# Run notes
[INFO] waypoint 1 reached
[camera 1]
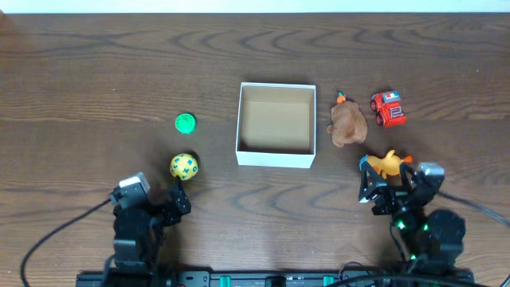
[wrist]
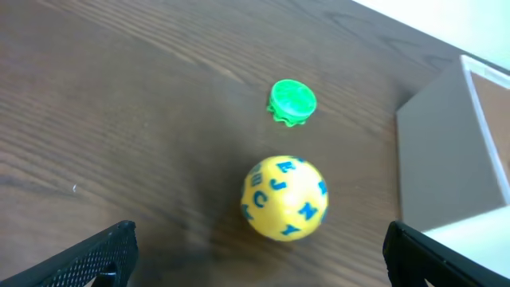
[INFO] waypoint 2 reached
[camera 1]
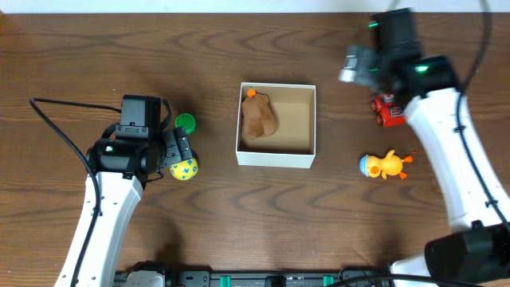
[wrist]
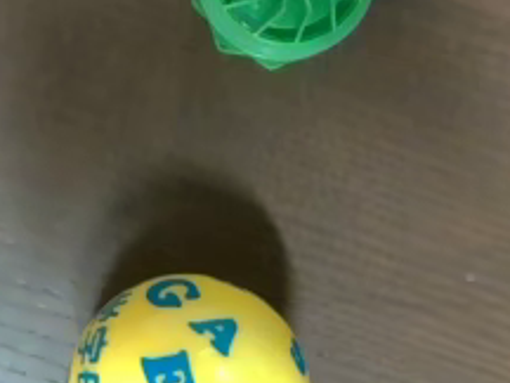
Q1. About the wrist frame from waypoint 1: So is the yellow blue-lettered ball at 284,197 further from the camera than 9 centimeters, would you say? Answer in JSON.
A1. {"value": true}

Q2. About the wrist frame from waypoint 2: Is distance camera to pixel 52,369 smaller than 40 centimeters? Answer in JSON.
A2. {"value": true}

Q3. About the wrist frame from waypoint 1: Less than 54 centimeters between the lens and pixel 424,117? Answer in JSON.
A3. {"value": true}

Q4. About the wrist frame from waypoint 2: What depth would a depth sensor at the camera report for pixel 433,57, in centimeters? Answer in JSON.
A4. {"value_cm": 26.4}

